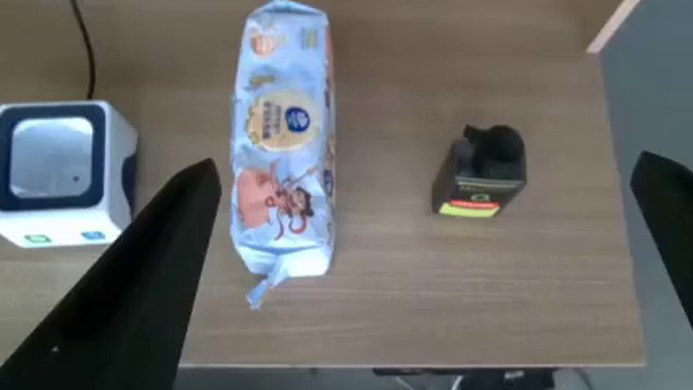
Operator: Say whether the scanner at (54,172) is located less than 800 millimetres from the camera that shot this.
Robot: Yes
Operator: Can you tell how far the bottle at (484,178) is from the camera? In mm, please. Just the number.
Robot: 418
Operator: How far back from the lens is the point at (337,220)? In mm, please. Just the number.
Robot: 525
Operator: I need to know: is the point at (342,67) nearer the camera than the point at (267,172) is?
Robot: No
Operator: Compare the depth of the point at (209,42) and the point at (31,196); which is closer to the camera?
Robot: point at (31,196)
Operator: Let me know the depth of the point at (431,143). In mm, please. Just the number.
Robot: 562
